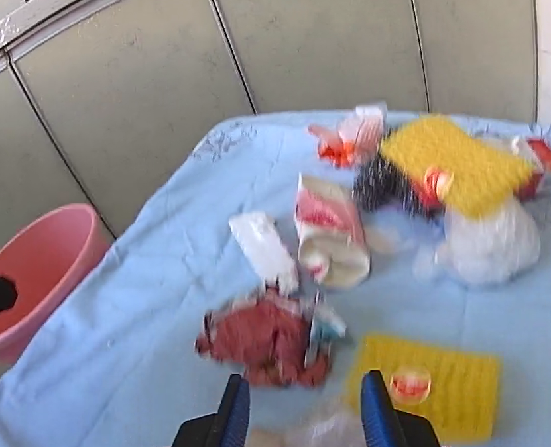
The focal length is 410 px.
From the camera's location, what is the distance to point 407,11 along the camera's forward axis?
2.505ft

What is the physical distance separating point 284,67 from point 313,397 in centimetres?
70.7

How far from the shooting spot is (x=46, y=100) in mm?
686

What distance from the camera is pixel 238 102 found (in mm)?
802

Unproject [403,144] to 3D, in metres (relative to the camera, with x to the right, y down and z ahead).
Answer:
(0.072, -0.046, 0.222)

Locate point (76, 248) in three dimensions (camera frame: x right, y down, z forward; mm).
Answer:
(-276, 26, 519)

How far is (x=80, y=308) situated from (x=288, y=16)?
65.1 cm

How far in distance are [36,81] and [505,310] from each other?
820mm

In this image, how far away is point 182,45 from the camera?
711 millimetres

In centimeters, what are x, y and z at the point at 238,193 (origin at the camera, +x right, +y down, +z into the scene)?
(-3.5, -2.9, 38.8)

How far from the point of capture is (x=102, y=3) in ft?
2.041

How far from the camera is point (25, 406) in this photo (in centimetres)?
25.7

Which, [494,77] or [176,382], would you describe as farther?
[494,77]

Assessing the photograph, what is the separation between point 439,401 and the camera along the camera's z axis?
0.162 meters

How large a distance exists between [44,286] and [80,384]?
31.7 cm

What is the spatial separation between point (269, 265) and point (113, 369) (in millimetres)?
137

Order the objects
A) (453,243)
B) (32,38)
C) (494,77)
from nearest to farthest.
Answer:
(453,243), (32,38), (494,77)

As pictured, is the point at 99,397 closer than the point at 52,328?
Yes

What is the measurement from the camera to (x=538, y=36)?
0.838 m

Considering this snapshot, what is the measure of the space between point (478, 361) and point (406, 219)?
0.140 metres

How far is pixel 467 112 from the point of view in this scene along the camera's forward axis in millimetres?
939

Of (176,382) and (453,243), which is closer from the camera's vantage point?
(453,243)

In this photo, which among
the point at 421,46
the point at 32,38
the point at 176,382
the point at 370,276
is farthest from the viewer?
the point at 421,46
